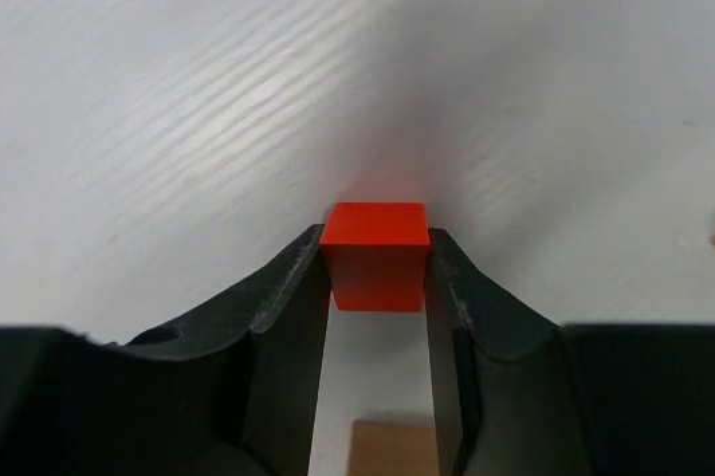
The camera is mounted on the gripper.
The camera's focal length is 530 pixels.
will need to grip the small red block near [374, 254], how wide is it about 0.9 inches
